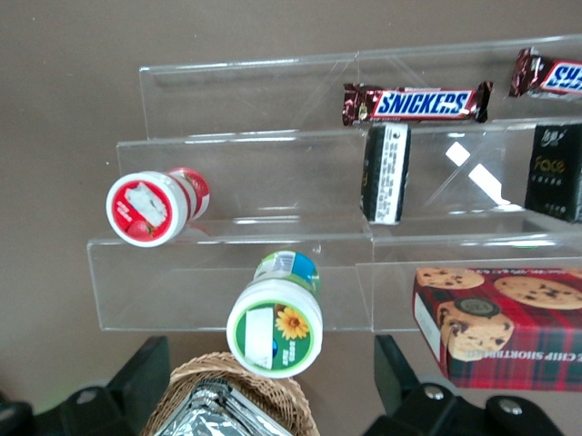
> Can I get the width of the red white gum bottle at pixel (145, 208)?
5.3cm
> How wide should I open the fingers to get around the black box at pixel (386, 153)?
3.2cm
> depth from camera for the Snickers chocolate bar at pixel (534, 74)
33.0cm
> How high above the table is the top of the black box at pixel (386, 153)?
14.4cm
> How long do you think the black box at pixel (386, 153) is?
7.5cm
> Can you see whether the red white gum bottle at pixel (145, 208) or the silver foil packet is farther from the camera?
The silver foil packet
